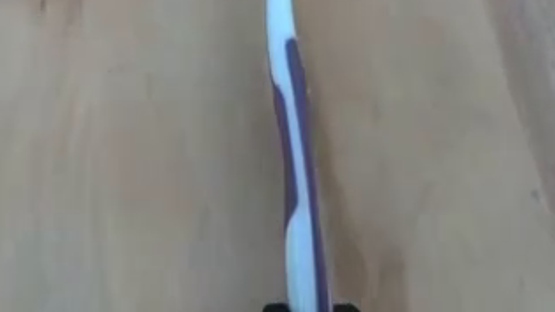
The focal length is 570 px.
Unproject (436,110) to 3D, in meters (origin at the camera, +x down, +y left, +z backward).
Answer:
(-0.010, -0.034, -0.127)

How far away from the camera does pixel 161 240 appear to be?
113 mm

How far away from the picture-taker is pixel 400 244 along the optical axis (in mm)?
115

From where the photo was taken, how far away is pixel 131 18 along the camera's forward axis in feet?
0.438

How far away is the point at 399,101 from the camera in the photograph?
0.128m

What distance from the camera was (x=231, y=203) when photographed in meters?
0.117

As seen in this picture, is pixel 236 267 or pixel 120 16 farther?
pixel 120 16

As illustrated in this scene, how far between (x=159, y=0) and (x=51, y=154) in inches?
1.72

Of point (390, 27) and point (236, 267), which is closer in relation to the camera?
point (236, 267)

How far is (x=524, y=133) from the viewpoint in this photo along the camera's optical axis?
12.6 centimetres

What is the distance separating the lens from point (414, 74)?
0.131 metres

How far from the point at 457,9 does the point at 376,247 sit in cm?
6.1

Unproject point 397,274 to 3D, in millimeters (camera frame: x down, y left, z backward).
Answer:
(24, -24, -113)

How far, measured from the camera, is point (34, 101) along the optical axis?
0.124 meters

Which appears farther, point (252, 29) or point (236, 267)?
point (252, 29)

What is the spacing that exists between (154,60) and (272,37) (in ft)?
0.088

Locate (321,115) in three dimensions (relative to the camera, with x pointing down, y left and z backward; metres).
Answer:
(-0.008, -0.009, -0.126)

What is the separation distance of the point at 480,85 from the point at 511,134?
1.3 cm

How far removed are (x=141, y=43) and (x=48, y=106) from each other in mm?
25

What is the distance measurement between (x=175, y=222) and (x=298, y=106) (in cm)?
3.6

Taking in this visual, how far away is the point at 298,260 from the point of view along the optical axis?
109 mm
